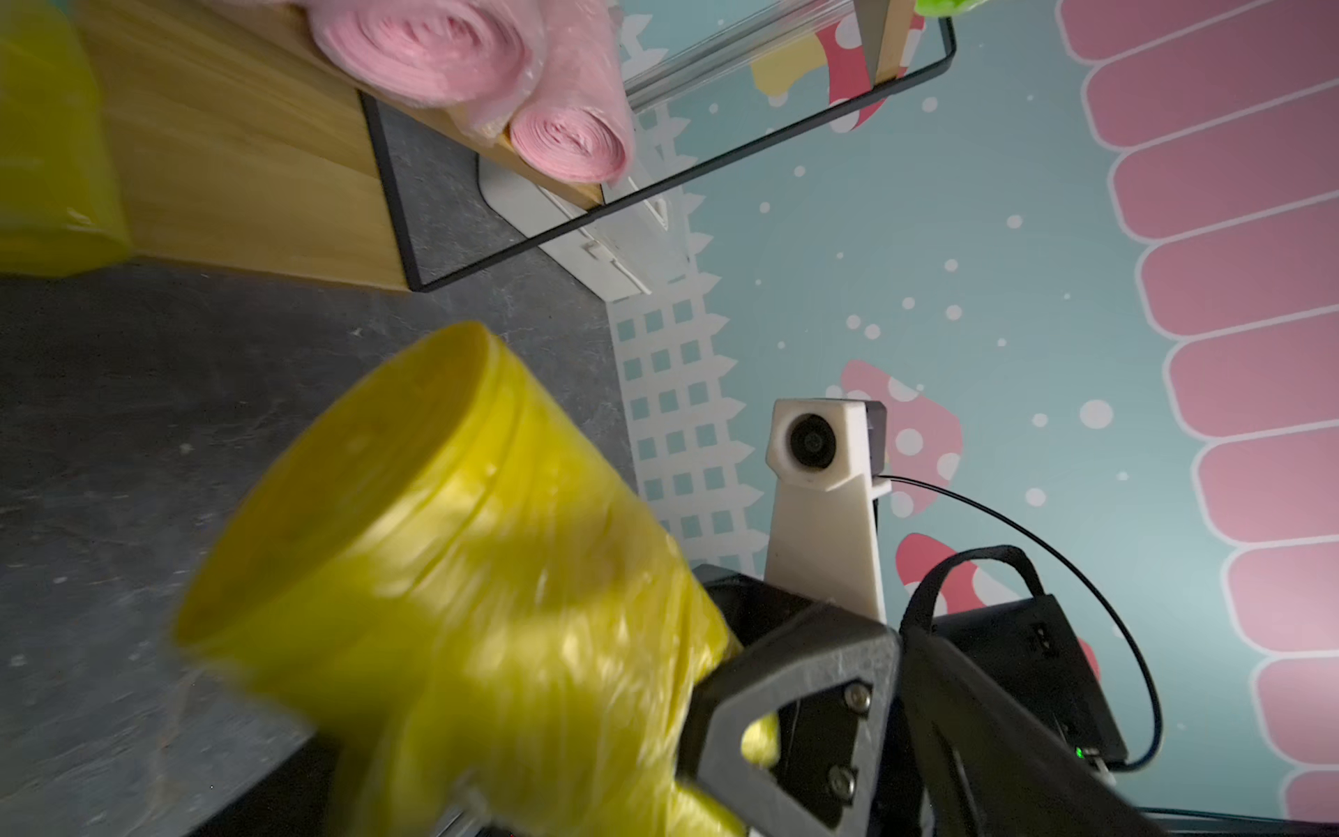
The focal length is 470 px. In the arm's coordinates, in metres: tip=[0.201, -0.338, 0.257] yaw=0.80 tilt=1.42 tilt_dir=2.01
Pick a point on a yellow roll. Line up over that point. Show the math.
Yellow roll: at (443, 637)
Where the gripper would land: (669, 670)
Gap right in the image: about -0.046 m
Gap up in the image: about -0.004 m
Image right, in the arm's axes = (cos(yaw), sin(yaw)) = (cos(0.80), sin(0.80)) = (0.697, 0.717)
Image up, in the arm's axes = (-sin(yaw), cos(yaw)) = (-0.717, 0.697)
Move = gap right * image right + gap up * image up = -0.046 * (0.697, 0.717) + (-0.004) * (-0.717, 0.697) = (-0.029, -0.036) m
New position = tip + move = (0.201, -0.338) + (-0.029, -0.036) = (0.172, -0.374) m
Distance to move = sqrt((-0.029)^2 + (-0.036)^2) = 0.046 m
Lined up already (within 0.02 m)? 0.046 >= 0.02, so no
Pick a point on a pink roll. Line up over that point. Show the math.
Pink roll: at (443, 54)
Where the gripper would land: (669, 670)
Gap right in the image: about -0.085 m
Gap up in the image: about 0.148 m
Image right, in the arm's axes = (cos(yaw), sin(yaw)) = (cos(0.80), sin(0.80)) = (0.697, 0.717)
Image up, in the arm's axes = (-sin(yaw), cos(yaw)) = (-0.717, 0.697)
Move = gap right * image right + gap up * image up = -0.085 * (0.697, 0.717) + 0.148 * (-0.717, 0.697) = (-0.165, 0.042) m
New position = tip + move = (0.201, -0.338) + (-0.165, 0.042) = (0.036, -0.296) m
Distance to move = sqrt((-0.165)^2 + 0.042^2) = 0.170 m
Lined up already (within 0.02 m)? 0.170 >= 0.02, so no
